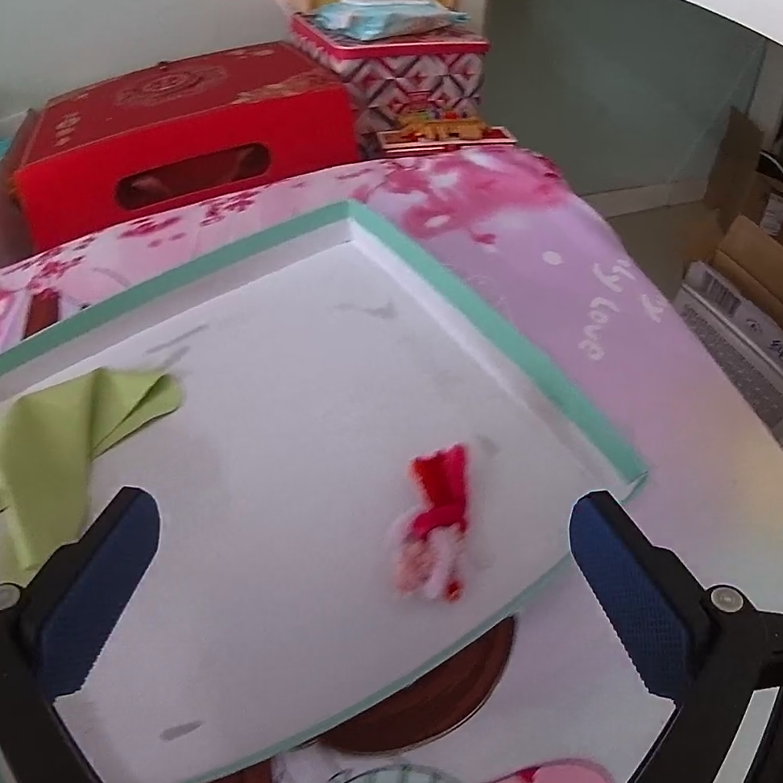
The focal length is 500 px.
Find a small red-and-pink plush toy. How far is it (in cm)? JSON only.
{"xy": [429, 536], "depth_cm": 16.9}
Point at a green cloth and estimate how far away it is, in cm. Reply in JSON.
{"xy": [26, 467], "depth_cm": 17.4}
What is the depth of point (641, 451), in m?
0.213
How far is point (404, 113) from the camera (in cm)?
53.5
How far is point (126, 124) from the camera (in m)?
0.396
